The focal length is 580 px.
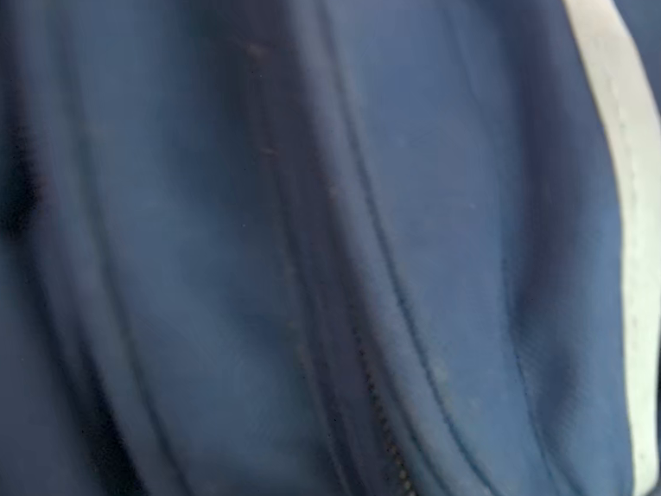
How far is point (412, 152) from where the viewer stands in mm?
93

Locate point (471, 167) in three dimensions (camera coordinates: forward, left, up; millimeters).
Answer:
(102, -25, 13)

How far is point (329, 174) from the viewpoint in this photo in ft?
0.28

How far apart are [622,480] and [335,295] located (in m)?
0.07

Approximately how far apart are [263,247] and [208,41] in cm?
3.0

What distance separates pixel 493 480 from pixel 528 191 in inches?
2.09

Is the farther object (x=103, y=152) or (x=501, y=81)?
(x=501, y=81)

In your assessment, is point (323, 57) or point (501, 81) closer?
point (323, 57)

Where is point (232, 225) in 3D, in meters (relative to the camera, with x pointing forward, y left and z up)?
(0.095, 0.014, 0.003)

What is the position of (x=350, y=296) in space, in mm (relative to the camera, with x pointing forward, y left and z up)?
(87, -3, -7)

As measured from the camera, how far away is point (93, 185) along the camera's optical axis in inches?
3.52

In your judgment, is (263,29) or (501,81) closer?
(263,29)

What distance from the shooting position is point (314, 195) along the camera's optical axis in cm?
8.8

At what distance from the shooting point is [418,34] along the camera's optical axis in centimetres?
10.1

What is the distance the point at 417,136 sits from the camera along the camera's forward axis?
0.09 meters

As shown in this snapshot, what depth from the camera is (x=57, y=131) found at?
0.09 meters

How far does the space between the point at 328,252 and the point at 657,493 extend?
87mm

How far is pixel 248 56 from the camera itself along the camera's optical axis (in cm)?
9.4

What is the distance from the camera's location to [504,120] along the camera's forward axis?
11.4cm

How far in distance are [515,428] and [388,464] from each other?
24mm

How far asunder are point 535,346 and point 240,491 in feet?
0.19
